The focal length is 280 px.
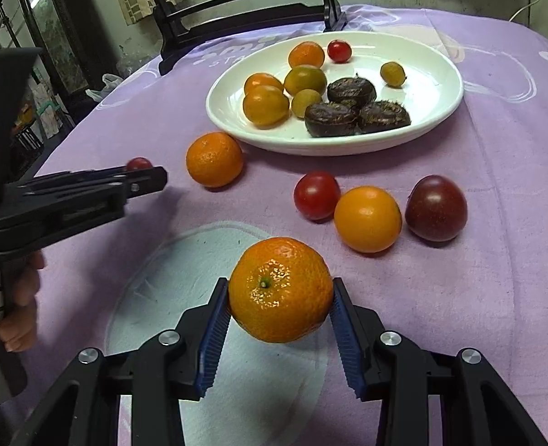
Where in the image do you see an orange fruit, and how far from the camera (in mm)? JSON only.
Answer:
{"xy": [367, 219], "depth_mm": 140}

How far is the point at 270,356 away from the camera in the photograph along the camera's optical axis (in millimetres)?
138

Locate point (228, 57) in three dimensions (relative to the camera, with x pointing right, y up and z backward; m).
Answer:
(-0.075, 0.264, -0.390)

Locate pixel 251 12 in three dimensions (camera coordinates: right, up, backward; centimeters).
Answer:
(-4.3, 38.6, -40.8)

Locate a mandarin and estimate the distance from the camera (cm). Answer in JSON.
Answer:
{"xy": [281, 289], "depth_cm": 9.9}

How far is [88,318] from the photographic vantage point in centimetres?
18.2

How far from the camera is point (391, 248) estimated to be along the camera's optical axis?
0.513ft

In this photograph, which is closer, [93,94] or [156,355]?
[156,355]

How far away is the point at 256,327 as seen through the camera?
0.329ft

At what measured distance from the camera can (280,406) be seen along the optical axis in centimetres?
12.1

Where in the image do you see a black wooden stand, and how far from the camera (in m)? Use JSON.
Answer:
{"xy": [243, 13], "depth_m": 0.414}

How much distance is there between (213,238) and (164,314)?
0.208 feet

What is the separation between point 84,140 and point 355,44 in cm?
45.0

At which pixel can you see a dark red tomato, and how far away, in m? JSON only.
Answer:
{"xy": [437, 208], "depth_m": 0.131}

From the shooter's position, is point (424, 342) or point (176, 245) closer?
point (424, 342)

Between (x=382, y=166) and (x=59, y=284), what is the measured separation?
0.310 m

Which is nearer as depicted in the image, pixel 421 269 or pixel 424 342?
pixel 424 342

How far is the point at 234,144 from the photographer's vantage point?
20.9cm

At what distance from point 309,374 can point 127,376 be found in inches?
3.68

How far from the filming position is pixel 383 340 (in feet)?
0.241

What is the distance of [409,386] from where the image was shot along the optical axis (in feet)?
0.181

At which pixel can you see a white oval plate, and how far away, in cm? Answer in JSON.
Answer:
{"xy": [430, 105], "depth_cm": 21.0}
